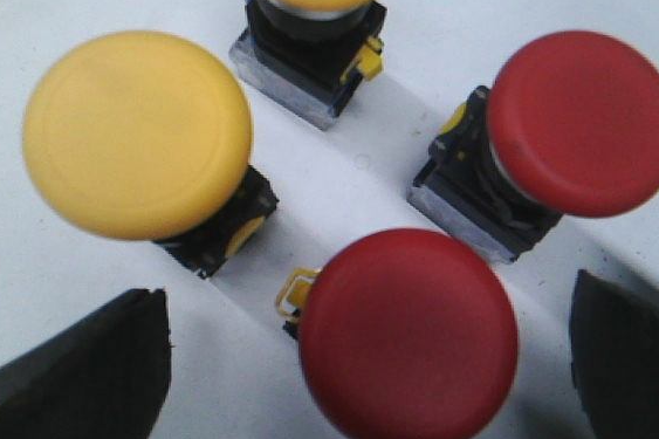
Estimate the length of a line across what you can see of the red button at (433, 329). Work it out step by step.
Real size ≈ 3.7 cm
Endpoints: (312, 390), (504, 294)
Size in the image = √((504 − 312)² + (390 − 294)²) = 215 px
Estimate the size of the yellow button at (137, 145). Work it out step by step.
Real size ≈ 3.7 cm
Endpoints: (137, 32), (137, 238)
Size in the image = 238 − 32 = 206 px
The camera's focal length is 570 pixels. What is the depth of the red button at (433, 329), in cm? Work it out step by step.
Depth = focal length × real size ÷ size in the image = 570 × 3.7 ÷ 215 = 9.8 cm
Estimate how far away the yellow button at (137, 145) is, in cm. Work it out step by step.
Depth = focal length × real size ÷ size in the image = 570 × 3.7 ÷ 206 = 10.2 cm
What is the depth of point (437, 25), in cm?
19.6
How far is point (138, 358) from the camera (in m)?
0.089
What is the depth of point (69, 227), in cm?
16.5
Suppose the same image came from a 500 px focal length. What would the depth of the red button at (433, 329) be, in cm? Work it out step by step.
Depth = focal length × real size ÷ size in the image = 500 × 3.7 ÷ 215 = 8.6 cm
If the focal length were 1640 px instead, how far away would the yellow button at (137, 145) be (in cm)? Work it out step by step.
Depth = focal length × real size ÷ size in the image = 1640 × 3.7 ÷ 206 = 29.5 cm
